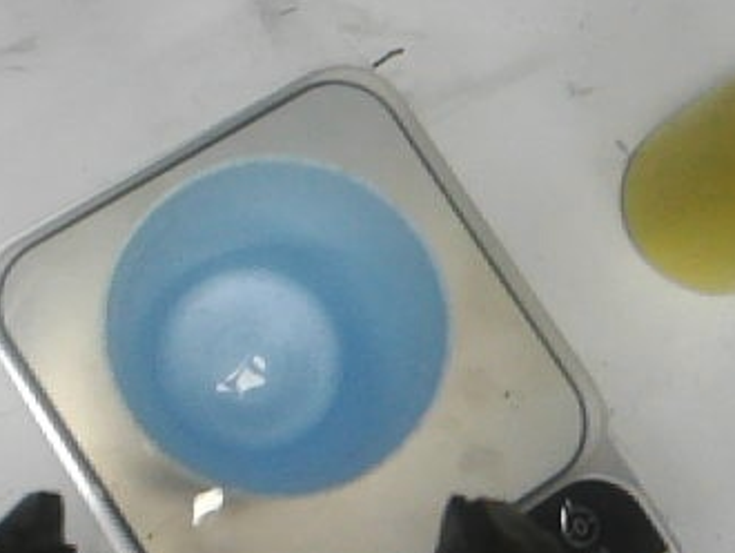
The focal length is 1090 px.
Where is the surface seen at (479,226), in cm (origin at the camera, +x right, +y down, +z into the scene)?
(3.3, -1.5, 33.2)

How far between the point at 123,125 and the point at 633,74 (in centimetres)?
17.7

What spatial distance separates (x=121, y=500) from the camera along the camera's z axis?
297 millimetres

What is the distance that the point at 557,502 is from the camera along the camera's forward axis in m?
0.34

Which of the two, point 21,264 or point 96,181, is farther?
point 96,181

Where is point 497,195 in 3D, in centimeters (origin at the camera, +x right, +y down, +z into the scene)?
(4.4, -2.7, 37.5)

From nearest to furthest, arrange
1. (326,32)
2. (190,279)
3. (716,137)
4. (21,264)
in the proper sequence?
(190,279)
(21,264)
(716,137)
(326,32)

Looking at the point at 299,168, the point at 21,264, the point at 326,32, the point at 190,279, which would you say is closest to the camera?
the point at 299,168

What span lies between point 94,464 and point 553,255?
169 millimetres

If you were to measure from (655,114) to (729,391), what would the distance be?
0.321ft

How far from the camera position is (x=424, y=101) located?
0.38 meters

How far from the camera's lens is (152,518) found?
0.30 m

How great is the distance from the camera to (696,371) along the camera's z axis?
0.38m

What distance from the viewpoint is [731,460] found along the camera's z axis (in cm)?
37.2

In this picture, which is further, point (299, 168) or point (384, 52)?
point (384, 52)

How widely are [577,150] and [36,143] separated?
182mm

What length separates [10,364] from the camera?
0.30 metres

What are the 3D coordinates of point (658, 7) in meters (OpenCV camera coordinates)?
(0.101, -0.094, 0.401)

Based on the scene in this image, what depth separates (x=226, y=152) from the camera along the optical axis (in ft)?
1.04

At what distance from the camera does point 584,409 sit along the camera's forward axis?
32.8cm

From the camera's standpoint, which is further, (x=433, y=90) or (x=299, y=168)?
(x=433, y=90)

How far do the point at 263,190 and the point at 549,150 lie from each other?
16.2cm

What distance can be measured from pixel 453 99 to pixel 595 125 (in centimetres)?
5.1
